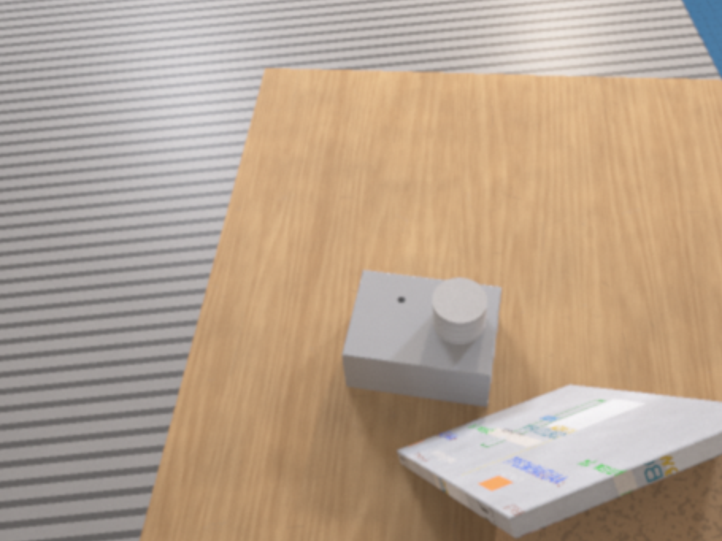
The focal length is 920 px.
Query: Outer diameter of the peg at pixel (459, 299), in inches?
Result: 1.0 inches
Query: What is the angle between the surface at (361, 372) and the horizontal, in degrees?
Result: 90 degrees
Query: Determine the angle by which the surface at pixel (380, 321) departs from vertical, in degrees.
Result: 90 degrees
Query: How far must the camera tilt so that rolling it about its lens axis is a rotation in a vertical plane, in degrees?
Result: 53 degrees
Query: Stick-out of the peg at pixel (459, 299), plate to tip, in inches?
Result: 0.7 inches
